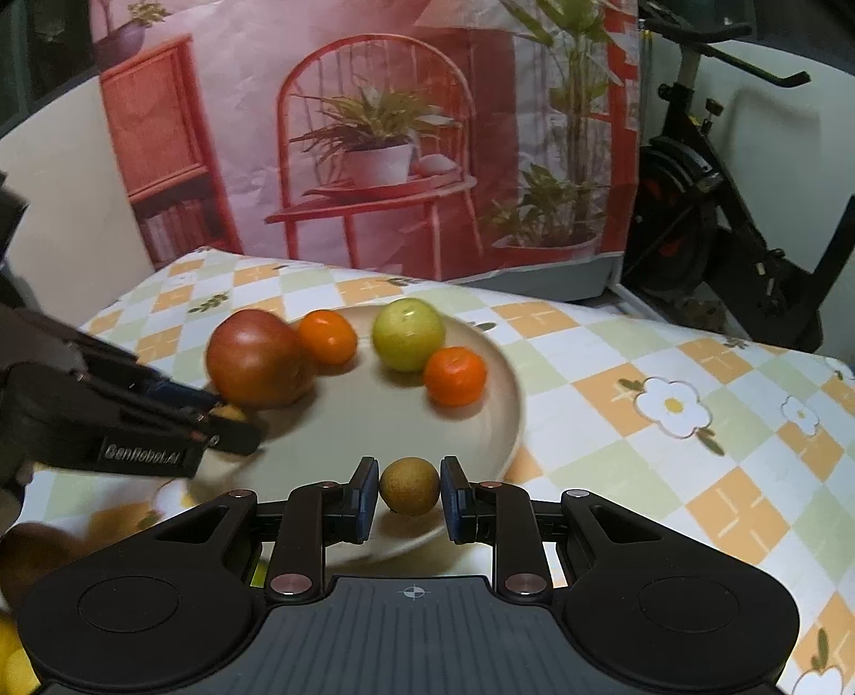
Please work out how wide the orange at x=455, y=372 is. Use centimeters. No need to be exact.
Approximately 4 cm

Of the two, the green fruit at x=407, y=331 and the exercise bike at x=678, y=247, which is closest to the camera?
The green fruit

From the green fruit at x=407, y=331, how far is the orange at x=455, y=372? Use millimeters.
Approximately 41 mm

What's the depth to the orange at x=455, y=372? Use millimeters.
Approximately 223 mm

